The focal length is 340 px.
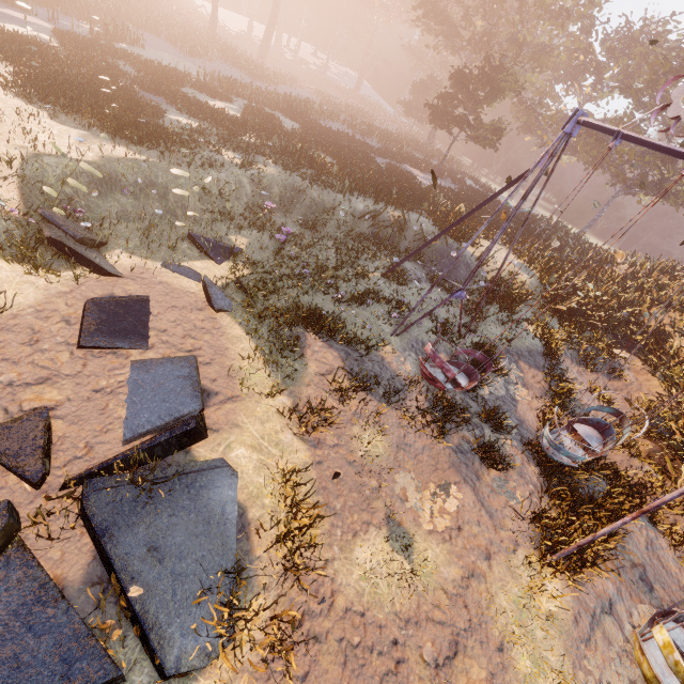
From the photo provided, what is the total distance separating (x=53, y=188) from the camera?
26.6 ft

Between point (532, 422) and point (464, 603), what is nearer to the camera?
point (464, 603)

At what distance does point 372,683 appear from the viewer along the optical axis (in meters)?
4.00

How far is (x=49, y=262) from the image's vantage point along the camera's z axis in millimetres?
7191

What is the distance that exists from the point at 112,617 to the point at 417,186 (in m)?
23.9

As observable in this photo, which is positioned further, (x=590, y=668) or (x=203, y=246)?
(x=203, y=246)

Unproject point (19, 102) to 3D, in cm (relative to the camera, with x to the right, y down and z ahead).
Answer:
(-986, -734, 1046)

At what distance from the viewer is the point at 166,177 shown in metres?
9.95

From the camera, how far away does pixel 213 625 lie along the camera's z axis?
3836 mm

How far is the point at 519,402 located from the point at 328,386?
20.8ft

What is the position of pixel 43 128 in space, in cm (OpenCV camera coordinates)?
(-837, -597, 958)

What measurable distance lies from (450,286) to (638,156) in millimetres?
31617

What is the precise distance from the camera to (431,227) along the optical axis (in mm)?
16203

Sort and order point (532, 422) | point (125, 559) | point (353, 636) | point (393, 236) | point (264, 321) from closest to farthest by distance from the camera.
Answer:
1. point (125, 559)
2. point (353, 636)
3. point (264, 321)
4. point (532, 422)
5. point (393, 236)

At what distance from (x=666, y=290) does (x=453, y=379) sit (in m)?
18.3

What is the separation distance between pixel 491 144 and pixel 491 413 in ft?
89.3

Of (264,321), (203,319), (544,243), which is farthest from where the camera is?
(544,243)

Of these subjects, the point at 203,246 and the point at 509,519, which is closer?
the point at 509,519

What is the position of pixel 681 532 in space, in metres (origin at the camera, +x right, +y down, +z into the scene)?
(7.98, 4.48, 8.04)

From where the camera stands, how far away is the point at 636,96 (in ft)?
107

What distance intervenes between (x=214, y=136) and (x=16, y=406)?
46.5ft

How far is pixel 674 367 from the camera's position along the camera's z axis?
13.7m

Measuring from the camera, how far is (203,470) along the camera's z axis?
5.01m
